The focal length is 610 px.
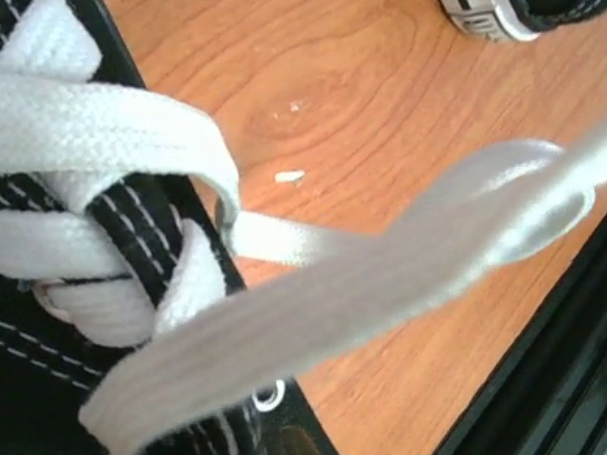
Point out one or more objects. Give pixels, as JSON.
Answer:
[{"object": "flat lace", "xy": [403, 273]}]

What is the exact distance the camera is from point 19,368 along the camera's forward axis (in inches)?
3.54

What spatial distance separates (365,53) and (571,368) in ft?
0.587

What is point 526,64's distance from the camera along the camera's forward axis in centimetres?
25.2

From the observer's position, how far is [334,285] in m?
0.071

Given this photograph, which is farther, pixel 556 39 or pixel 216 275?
pixel 556 39

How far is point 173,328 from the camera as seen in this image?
0.241 ft

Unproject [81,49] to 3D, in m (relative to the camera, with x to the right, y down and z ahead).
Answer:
(-0.028, -0.023, 0.076)

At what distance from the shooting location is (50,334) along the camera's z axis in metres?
0.092

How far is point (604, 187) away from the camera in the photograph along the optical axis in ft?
0.978

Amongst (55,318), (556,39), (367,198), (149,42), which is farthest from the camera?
(556,39)

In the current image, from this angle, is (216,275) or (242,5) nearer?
(216,275)

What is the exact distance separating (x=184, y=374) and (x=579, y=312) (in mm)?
263

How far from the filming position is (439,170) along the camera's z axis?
0.217m

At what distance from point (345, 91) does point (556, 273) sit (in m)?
0.144

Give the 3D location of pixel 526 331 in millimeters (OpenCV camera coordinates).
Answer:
(92, 43, 261)

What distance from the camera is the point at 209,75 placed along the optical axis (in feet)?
0.502

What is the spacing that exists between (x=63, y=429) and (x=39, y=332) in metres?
0.018
